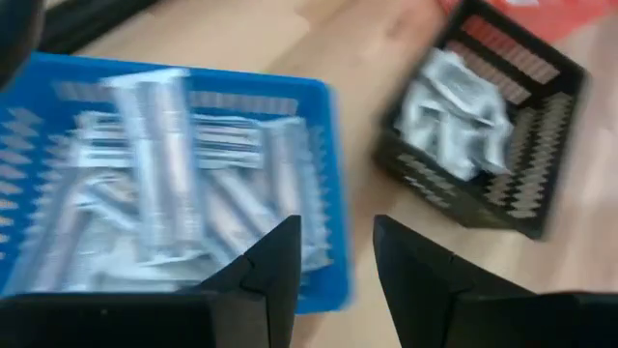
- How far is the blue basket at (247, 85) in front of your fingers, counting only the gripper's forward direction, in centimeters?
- 6.3 centimeters
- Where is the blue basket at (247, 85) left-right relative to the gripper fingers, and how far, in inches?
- 1.6 inches left
